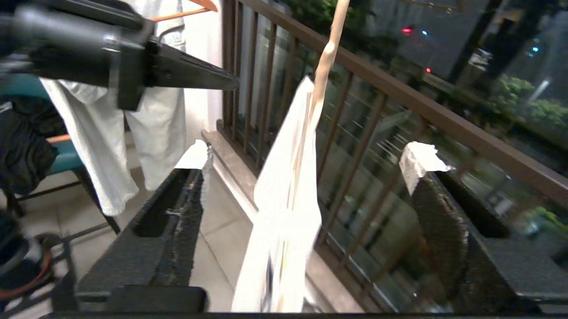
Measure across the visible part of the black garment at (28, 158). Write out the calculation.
Actual size: about 25.4 cm
Edges: (28, 122), (28, 193)
Apparent size = 193 - 122 = 71 px
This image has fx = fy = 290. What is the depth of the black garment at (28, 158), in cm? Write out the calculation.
Distance from the camera = focal length * actual size / apparent size = 290 * 25.4 / 71 = 103.7 cm
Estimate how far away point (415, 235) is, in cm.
81.1
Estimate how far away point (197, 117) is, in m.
1.692
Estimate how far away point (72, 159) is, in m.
1.080
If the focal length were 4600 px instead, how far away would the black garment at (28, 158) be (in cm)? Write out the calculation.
Distance from the camera = focal length * actual size / apparent size = 4600 * 25.4 / 71 = 1645.6 cm
